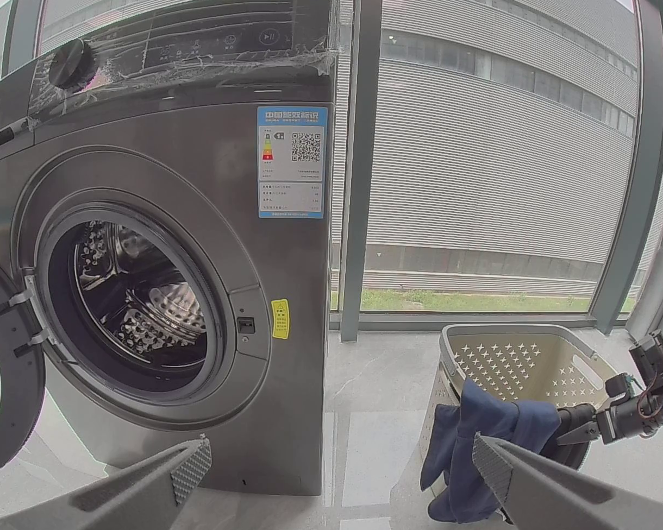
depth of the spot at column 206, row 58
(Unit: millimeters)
around 227 mm

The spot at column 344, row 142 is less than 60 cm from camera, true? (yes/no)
no

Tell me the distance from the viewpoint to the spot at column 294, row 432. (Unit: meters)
around 0.411 m

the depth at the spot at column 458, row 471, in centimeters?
around 36.1 cm

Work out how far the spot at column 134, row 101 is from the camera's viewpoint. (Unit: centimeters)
around 24.1 cm

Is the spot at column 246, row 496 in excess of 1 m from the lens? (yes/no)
no

